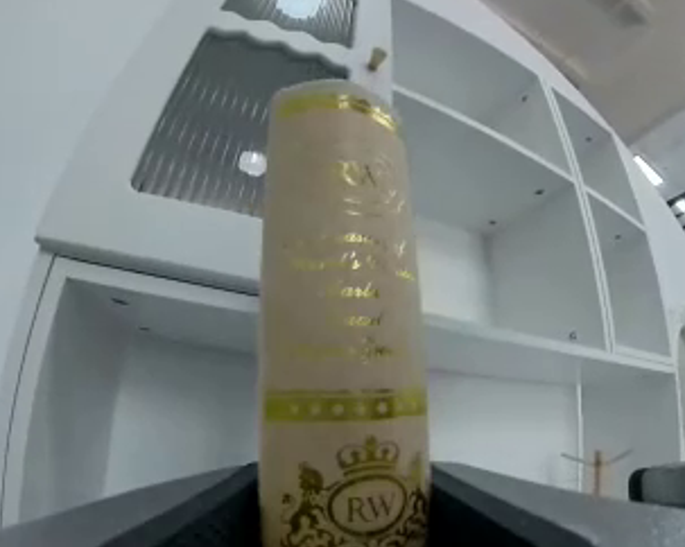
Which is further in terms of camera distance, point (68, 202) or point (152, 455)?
point (152, 455)

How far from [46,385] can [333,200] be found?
10.66 inches

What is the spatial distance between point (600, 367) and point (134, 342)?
2.387 feet

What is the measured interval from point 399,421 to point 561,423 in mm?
846

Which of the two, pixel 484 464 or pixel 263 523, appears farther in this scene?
pixel 484 464

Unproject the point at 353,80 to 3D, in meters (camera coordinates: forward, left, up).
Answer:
(0.390, -0.015, 0.235)

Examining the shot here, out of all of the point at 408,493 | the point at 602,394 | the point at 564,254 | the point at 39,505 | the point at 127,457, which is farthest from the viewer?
the point at 602,394

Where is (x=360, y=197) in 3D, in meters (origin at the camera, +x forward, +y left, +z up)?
(0.085, -0.005, 0.019)

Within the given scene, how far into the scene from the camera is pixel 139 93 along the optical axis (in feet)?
0.93

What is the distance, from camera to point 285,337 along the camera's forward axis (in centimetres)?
7.5

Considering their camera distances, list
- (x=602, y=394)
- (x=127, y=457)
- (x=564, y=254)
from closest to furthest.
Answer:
(x=127, y=457), (x=564, y=254), (x=602, y=394)

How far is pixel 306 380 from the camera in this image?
0.07 metres

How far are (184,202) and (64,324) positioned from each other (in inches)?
5.56

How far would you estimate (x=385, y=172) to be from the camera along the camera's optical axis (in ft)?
0.30

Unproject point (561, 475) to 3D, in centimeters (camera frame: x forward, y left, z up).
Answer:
(63.0, -51.0, -45.4)

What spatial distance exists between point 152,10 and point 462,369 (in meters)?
1.07

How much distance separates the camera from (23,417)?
0.569ft

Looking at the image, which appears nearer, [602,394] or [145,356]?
[145,356]

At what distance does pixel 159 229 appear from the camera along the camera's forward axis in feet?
0.81

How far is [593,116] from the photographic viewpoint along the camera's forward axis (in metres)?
0.75

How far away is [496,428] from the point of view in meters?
0.60

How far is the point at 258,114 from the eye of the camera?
1.089ft

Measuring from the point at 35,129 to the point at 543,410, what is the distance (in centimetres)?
117.8
